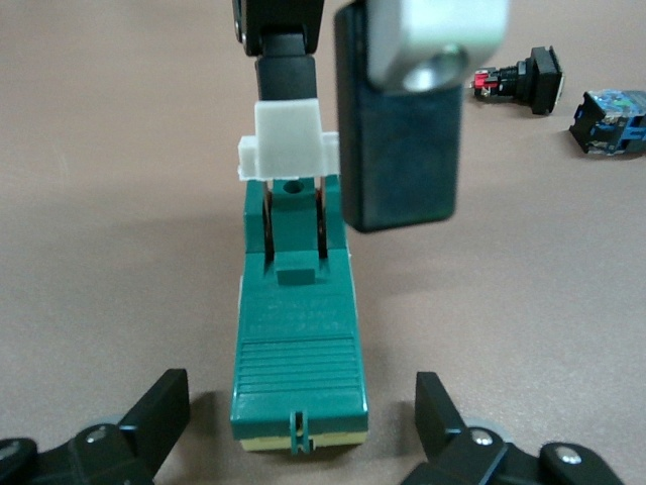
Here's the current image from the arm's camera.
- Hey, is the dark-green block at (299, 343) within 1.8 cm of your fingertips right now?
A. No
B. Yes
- A
